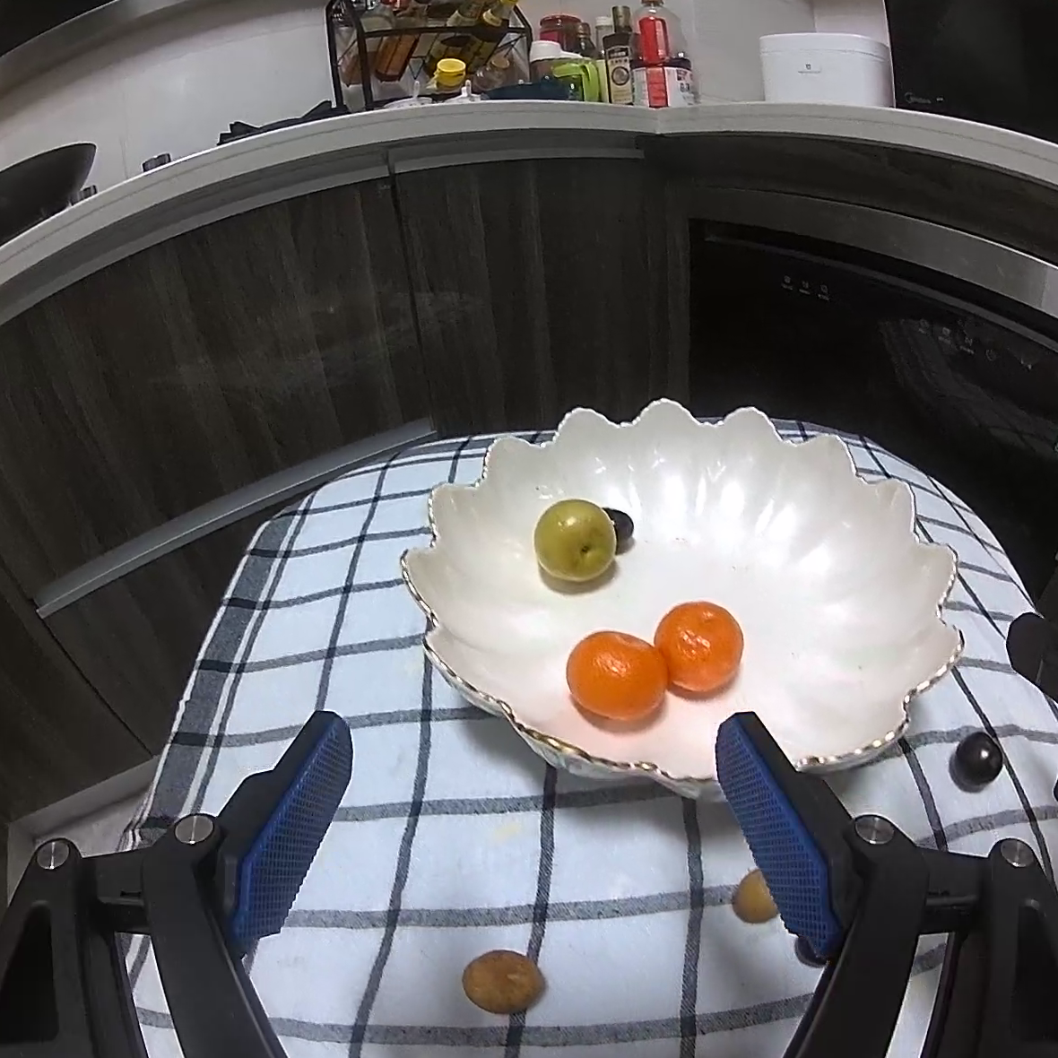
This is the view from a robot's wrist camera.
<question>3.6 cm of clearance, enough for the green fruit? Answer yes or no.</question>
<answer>No.</answer>
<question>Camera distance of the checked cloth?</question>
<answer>22 cm.</answer>
